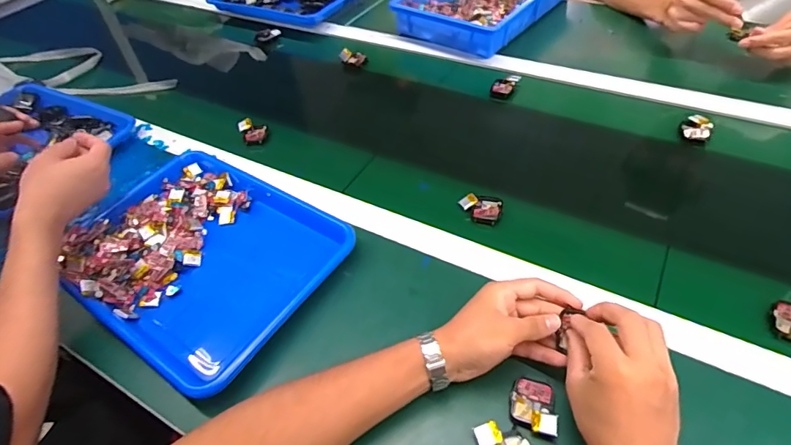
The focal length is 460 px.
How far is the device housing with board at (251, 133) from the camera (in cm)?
76.2
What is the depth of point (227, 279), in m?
0.554
